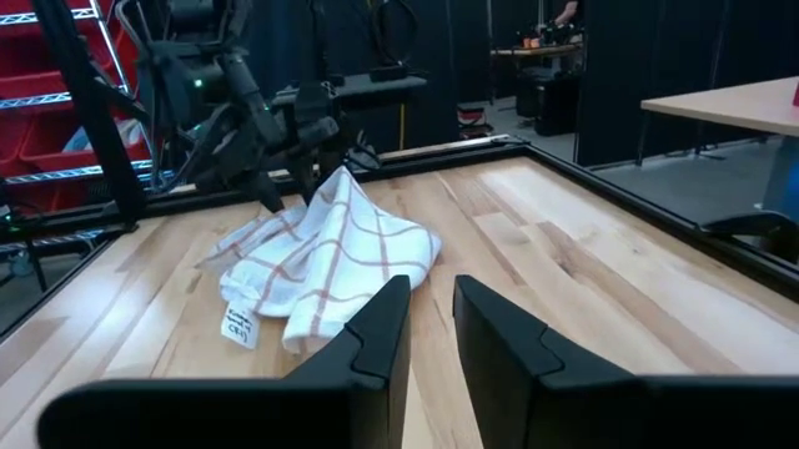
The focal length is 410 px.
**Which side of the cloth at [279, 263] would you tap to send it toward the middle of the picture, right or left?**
Left

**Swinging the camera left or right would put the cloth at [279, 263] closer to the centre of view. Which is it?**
Left

